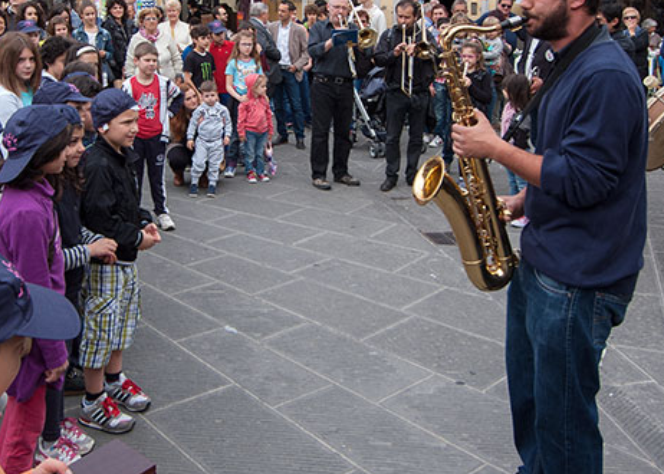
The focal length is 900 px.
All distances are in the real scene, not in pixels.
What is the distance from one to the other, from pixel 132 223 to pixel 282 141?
759 cm

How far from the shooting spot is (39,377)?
131 inches

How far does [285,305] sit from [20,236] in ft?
8.47

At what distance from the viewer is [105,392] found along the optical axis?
4.16m

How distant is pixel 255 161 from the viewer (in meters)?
9.32

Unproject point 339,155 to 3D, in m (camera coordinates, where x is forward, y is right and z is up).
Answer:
(9.21, 0.08, 0.83)

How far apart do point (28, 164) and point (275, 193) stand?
5.55m

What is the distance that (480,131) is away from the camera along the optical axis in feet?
9.95

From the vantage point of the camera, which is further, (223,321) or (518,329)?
(223,321)

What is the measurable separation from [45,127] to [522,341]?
1916mm

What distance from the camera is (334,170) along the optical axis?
932 centimetres

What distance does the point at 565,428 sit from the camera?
3.03 m

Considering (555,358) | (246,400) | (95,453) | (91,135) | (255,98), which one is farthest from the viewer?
(255,98)

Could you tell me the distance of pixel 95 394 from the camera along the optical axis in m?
4.09

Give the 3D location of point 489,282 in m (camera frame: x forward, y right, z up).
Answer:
(3.45, 0.59, -0.17)

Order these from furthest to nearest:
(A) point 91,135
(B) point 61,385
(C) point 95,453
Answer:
1. (A) point 91,135
2. (B) point 61,385
3. (C) point 95,453

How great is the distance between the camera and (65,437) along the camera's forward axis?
378cm

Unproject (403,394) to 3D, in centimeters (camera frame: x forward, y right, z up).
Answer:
(444, 34, -76)

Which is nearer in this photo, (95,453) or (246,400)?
(95,453)

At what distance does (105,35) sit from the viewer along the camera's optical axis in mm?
9632

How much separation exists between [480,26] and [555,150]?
1.04m

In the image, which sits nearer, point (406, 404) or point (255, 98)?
point (406, 404)

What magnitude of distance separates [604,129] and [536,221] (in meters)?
0.39
